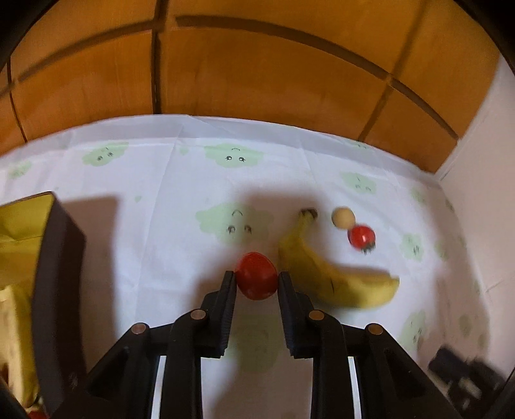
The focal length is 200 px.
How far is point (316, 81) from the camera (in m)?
0.244
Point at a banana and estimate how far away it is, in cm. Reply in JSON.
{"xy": [317, 278], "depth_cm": 13.0}
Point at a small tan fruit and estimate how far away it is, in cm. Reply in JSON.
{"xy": [344, 220], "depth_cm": 18.5}
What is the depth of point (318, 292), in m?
0.129
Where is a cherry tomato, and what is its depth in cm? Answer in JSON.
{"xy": [362, 236], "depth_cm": 17.3}
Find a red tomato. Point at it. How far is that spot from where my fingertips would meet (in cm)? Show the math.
Where the fingertips would meet: pixel (255, 276), depth: about 13.1 cm
Red tomato: pixel (256, 274), depth: about 11.4 cm
Forward = object depth - fingertip depth = 11.4 - 13.1 = -1.7 cm
Right of the fingertips: about 0.1 cm
Down from the fingertips: about -0.6 cm
Distance = sqrt(forward^2 + right^2 + down^2) = sqrt((-1.7)^2 + 0.1^2 + (-0.6)^2) = 1.8 cm
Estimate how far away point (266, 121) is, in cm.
30.3
